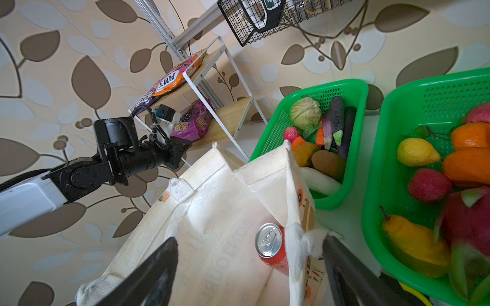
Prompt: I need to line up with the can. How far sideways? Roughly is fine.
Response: Right by 3 centimetres.

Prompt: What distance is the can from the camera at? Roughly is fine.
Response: 30 centimetres.

